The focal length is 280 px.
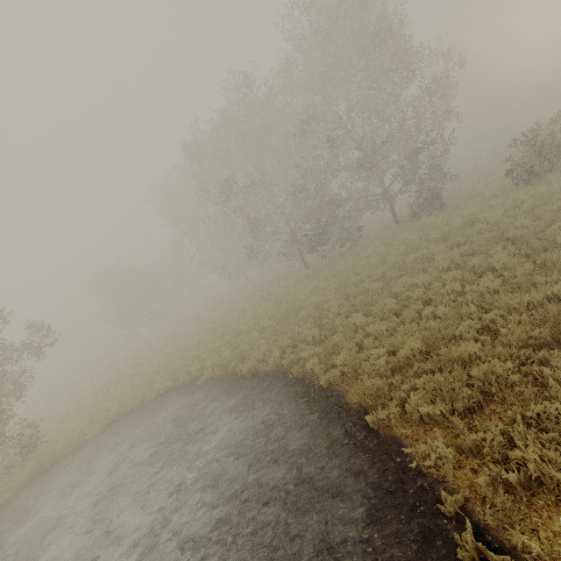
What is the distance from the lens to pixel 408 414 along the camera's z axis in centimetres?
531

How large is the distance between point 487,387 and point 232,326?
16490 millimetres

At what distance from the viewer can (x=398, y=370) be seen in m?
6.87

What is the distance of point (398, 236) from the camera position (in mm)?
19375

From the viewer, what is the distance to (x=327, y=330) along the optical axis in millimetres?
10484

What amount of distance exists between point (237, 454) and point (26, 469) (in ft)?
42.2

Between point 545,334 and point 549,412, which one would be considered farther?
point 545,334

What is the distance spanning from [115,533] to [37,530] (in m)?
4.19

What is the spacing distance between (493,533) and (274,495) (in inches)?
141

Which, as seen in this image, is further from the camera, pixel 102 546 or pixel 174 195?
pixel 174 195

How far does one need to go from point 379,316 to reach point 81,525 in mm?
10642

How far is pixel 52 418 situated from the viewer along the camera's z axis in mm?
20406

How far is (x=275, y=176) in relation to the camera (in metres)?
28.2

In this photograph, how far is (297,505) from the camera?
5.04 meters

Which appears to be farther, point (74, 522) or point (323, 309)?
point (323, 309)

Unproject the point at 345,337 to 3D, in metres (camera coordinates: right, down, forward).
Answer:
(2.27, 1.97, 9.76)

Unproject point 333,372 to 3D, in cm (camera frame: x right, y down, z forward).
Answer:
(145, 253, 766)

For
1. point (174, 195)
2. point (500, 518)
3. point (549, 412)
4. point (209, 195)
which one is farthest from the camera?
point (174, 195)

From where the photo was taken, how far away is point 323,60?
18.3 metres

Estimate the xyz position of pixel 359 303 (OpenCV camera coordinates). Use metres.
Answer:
(3.28, 0.96, 11.60)

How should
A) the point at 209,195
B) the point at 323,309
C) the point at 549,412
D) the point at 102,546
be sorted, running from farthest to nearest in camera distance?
the point at 209,195, the point at 323,309, the point at 102,546, the point at 549,412

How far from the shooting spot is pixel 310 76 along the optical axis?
857 inches
